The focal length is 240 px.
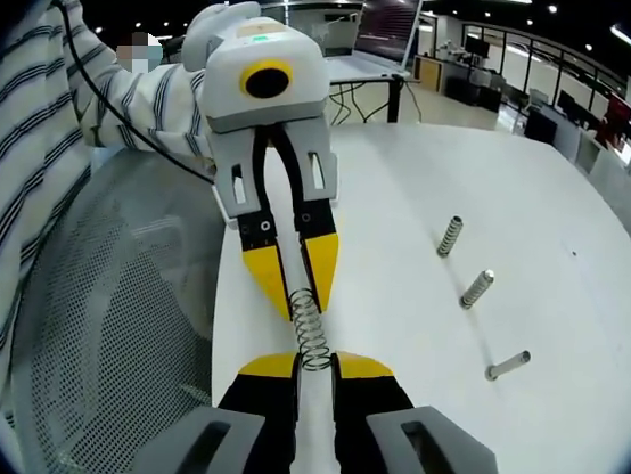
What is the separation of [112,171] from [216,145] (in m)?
0.18

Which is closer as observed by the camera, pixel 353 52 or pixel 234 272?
pixel 234 272

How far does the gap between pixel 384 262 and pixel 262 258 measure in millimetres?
174

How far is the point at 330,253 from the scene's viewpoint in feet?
0.47

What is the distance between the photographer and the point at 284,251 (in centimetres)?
29.1

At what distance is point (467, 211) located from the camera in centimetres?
32.4

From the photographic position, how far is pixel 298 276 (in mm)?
265

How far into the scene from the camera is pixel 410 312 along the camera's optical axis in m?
0.23

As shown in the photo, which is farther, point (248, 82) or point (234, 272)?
point (234, 272)

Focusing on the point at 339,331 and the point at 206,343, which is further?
the point at 206,343

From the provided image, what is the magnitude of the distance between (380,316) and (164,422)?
0.24 meters

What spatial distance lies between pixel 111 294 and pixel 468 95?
5.07 m

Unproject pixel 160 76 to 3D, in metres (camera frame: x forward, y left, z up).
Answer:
(0.172, 0.162, 0.173)

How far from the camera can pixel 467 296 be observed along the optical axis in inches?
8.38

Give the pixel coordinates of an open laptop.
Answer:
(391, 22)

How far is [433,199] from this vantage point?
0.34 m

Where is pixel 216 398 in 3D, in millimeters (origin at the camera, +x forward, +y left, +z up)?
(174, 92, -150)

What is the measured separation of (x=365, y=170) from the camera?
0.40m
